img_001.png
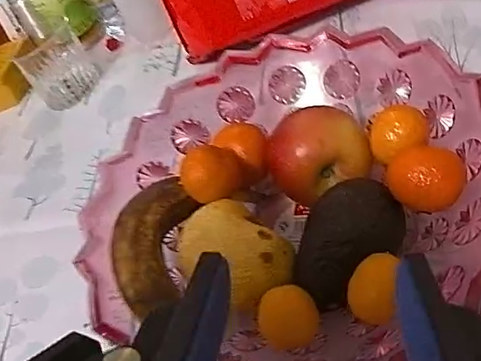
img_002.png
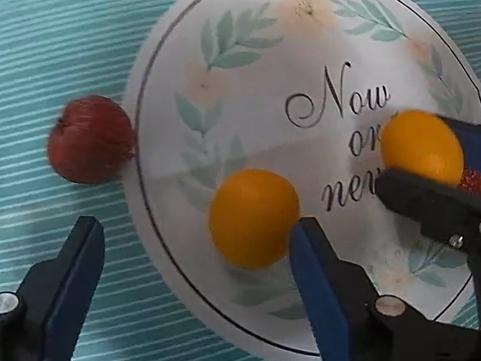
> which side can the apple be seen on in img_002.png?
left
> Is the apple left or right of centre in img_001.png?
right
